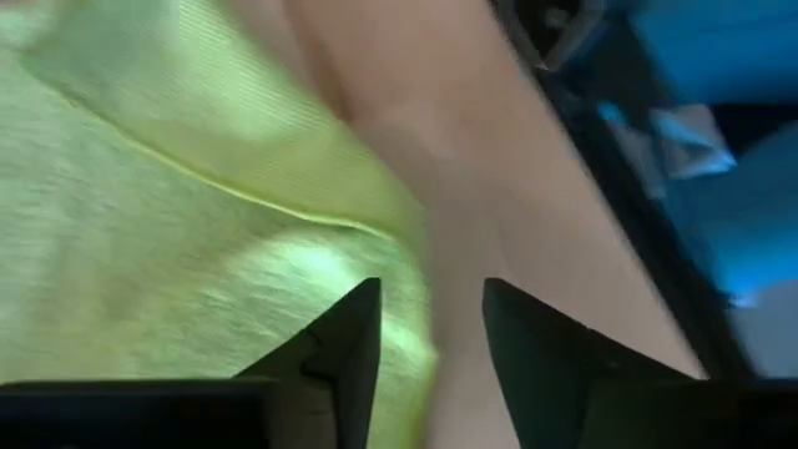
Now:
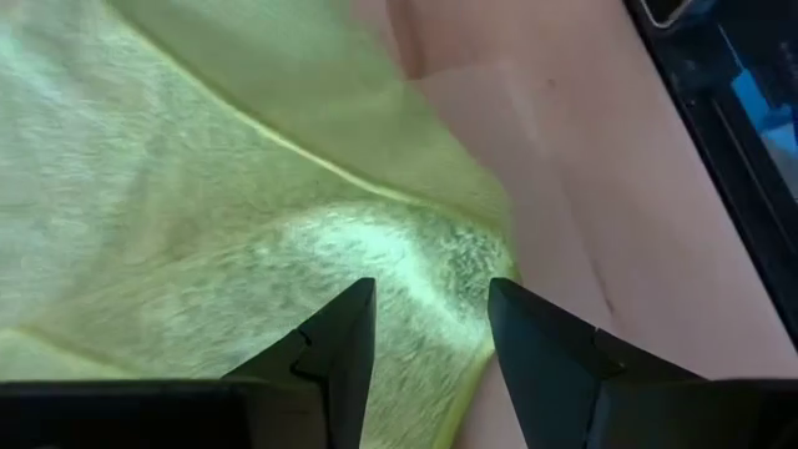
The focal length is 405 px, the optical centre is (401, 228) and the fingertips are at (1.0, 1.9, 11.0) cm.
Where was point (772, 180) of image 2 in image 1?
[633, 181]
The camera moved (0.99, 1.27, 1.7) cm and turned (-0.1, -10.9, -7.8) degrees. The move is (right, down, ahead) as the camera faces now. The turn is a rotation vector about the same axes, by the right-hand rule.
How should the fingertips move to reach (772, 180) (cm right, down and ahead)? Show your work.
Same point in image 1: (633, 181)
Lens distortion: small
Corrected for the turn = (633, 181) rotated by (0.1, 10.9, 7.8) degrees = (755, 216)
Disparity in y = 216 - 180 = 36 px
Pixels from centre = 216 - 228 = -12 px
Depth = (focal length * move down - pixels from centre * move ahead) / disparity = (405 * 1.27 - (-12) * 1.7) / 36 = (514.35 - (-20.4)) / 36 = 534.75 / 36 = 14.9 cm
Right of the camera ~ 13.8 cm
Down from the camera ~ -1.8 cm
From the fingertips = (right, down, depth) - fingertips = (13.8, -1.8, 14.9) - (1.0, 1.9, 11.0) = (12.8, -3.7, 3.9) cm
Between the fingers? no
